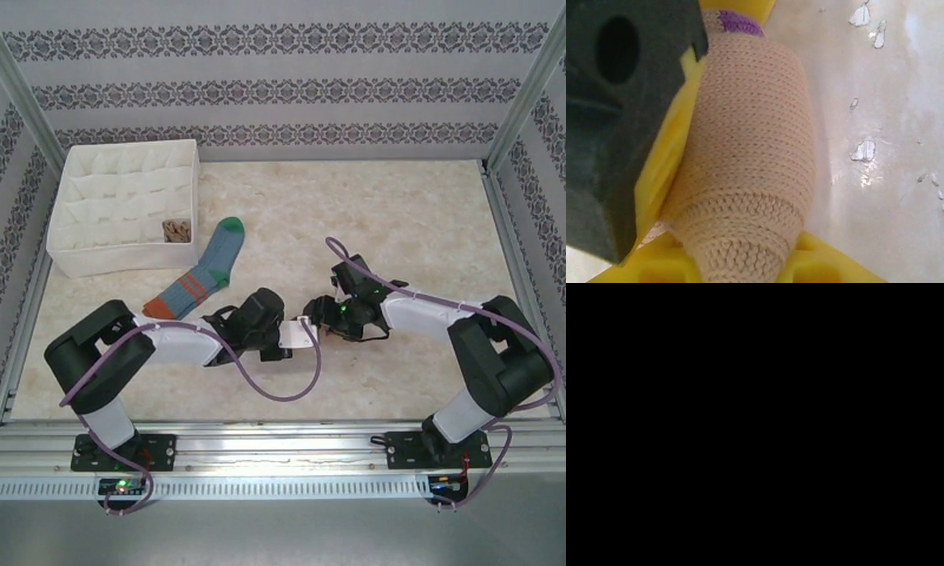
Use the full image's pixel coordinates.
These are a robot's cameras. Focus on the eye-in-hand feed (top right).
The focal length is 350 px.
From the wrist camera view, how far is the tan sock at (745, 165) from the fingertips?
Approx. 3.3cm
